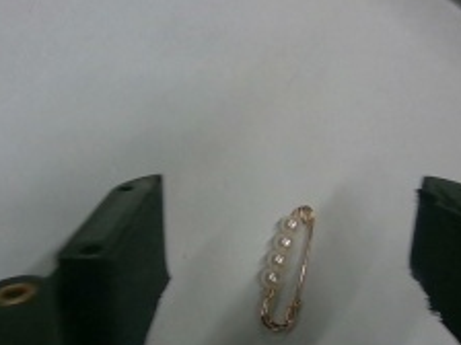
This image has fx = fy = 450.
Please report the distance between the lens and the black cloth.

I don't see a black cloth.

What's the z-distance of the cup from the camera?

The camera can't see the cup from here.

